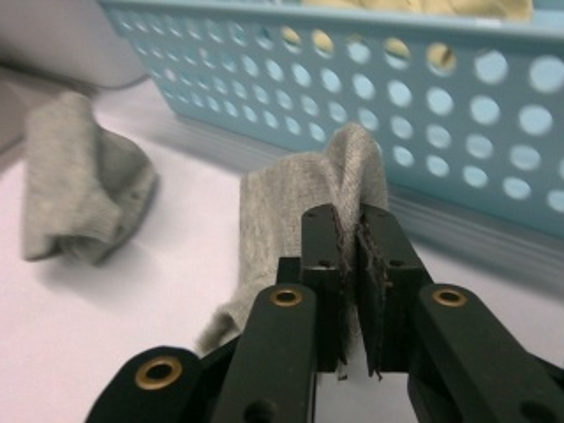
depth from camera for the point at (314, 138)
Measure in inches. Depth: 7.4 inches.
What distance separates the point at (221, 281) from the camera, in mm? Somewhere near 169 millimetres.
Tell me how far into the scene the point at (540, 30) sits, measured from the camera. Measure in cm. 9.0 centimetres.
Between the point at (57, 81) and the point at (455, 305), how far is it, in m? It's about 0.395 metres.
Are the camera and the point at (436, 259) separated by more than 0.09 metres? Yep
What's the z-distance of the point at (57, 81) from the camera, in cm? Maybe 35.7 centimetres.
